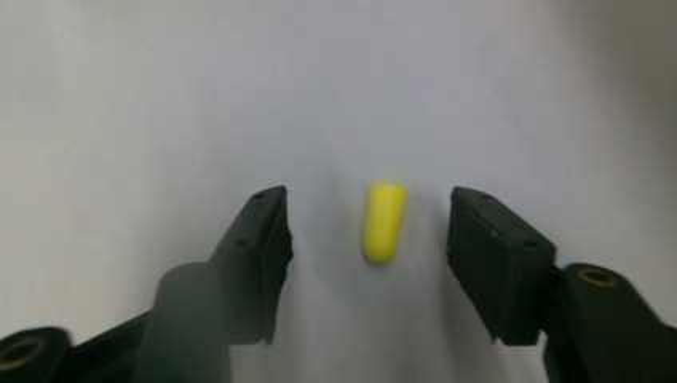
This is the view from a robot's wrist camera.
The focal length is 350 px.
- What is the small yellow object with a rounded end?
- It looks like a foam earplug.
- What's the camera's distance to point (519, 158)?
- 118 millimetres.
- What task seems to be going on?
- The gripper seems to be lining up to pick up a small item from a pale surface.
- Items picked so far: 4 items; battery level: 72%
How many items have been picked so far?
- So far, 4 items have been picked.
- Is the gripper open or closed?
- Open
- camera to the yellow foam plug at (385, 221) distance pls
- 108 millimetres.
